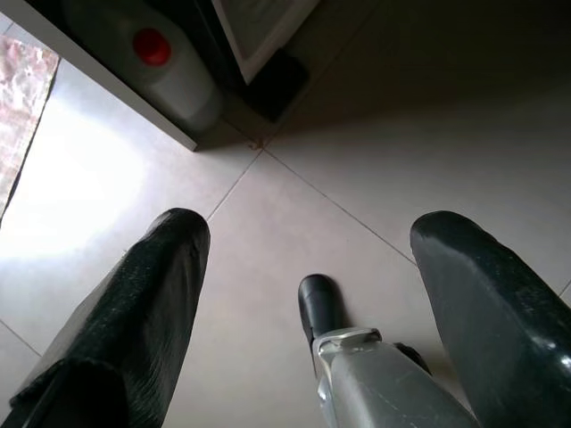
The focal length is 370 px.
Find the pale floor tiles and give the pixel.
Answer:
[375,152]

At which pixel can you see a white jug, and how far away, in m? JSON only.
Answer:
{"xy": [147, 58], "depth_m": 0.468}

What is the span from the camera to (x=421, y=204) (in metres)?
0.664

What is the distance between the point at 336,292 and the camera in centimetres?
66.3

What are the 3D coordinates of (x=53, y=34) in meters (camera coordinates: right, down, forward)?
(-0.208, -0.162, 0.318)

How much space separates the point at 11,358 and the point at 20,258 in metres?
0.196

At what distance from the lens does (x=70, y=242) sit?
71.8 cm

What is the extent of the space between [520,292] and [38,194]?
2.835ft

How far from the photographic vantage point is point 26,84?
2.452 feet

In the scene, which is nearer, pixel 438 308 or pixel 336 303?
pixel 438 308

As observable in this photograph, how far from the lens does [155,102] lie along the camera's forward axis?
52.9 cm

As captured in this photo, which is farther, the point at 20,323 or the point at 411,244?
the point at 20,323

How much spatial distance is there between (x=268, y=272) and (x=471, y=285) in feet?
2.017

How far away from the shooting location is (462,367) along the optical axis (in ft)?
0.258

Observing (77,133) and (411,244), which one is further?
(77,133)

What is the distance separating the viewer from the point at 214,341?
0.675 metres

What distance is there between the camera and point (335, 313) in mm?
621

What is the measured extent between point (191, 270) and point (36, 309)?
0.812 m

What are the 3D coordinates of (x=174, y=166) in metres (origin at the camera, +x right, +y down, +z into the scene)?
(-0.222, -0.097, 0.703)
